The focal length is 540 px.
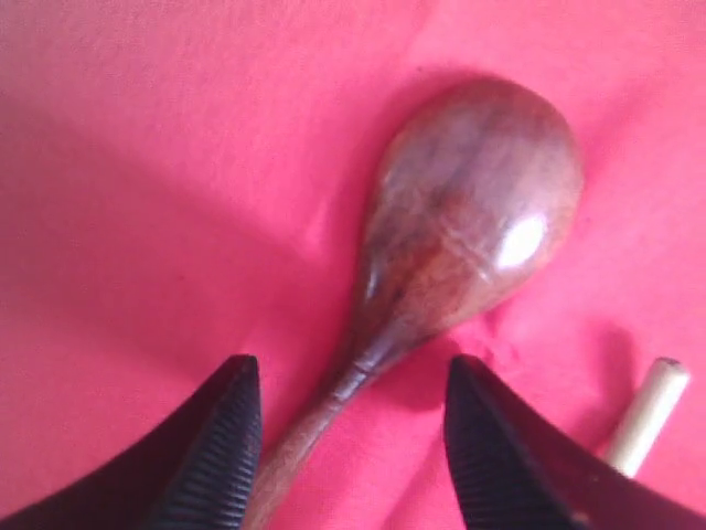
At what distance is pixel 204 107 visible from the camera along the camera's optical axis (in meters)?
0.12

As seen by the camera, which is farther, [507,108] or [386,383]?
[386,383]

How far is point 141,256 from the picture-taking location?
126 millimetres

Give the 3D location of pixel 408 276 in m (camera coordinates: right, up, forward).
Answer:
(0.012, -0.007, 0.111)

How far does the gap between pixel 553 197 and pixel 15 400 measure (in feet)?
0.45

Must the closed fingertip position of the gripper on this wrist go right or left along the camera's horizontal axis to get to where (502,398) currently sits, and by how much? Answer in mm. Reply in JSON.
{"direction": "right", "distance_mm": 25}

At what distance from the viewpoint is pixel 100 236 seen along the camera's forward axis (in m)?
0.13

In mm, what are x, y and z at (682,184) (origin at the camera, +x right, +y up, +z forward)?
(69, 12, 114)

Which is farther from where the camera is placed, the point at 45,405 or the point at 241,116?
the point at 45,405

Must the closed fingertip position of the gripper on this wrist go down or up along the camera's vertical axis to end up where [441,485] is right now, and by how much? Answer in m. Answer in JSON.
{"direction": "down", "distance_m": 0.026}

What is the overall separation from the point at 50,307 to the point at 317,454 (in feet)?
0.24

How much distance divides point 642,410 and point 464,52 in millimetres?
87

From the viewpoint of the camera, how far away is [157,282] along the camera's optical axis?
0.13 meters

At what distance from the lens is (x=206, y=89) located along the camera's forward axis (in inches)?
4.58

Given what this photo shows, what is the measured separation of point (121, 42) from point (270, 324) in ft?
0.23

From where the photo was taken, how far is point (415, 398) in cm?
13.0

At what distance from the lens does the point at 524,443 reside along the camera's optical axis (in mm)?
82

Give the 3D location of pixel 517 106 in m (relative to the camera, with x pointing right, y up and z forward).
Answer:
(0.033, 0.027, 0.107)

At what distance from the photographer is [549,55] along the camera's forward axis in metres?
0.11

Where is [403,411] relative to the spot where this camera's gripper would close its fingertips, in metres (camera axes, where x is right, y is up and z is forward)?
(0.011, -0.007, 0.011)

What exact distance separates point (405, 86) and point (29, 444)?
12.9 cm

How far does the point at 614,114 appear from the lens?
0.11 m

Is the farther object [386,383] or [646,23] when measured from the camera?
[386,383]

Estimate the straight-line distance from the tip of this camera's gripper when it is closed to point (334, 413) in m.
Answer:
0.01

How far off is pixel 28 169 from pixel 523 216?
0.354 feet
